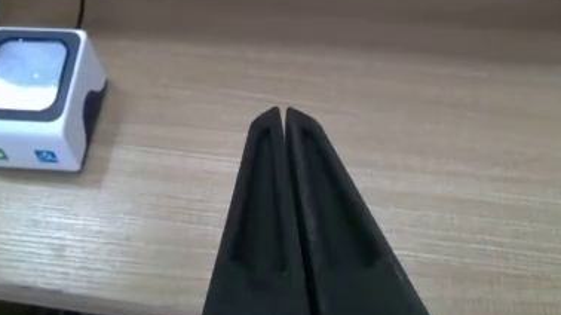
true distance the surface at (40, 149) to the surface at (346, 42): 31.7 centimetres
camera-to-surface at (40, 149) distance: 38.9 centimetres
the surface at (346, 42) depth value: 51.1 centimetres
the surface at (155, 86) z-depth: 46.5 centimetres
camera-nearest of the surface at (241, 8) and the surface at (514, 269): the surface at (514, 269)
the surface at (45, 82) distance from lens: 38.9 centimetres
the surface at (466, 242) distance to camera: 40.9 centimetres
